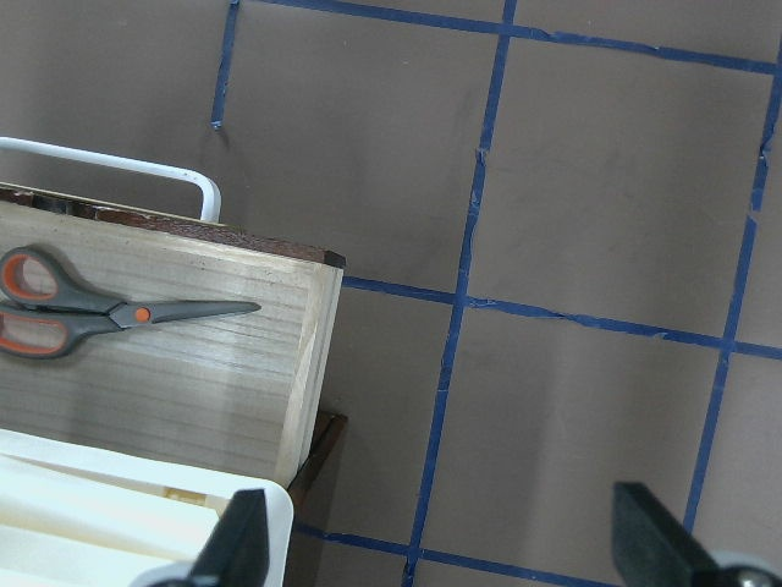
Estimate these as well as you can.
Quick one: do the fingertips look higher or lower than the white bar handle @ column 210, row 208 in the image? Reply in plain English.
The fingertips are lower in the image.

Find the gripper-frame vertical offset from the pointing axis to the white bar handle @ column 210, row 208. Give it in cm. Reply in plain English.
Offset is 9.4 cm up.

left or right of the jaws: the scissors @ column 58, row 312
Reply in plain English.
Left for the scissors @ column 58, row 312.

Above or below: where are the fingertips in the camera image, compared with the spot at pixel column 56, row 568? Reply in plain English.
The fingertips appear above the spot at pixel column 56, row 568 in the camera image.

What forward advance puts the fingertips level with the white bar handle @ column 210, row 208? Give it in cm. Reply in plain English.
21.5 cm forward.

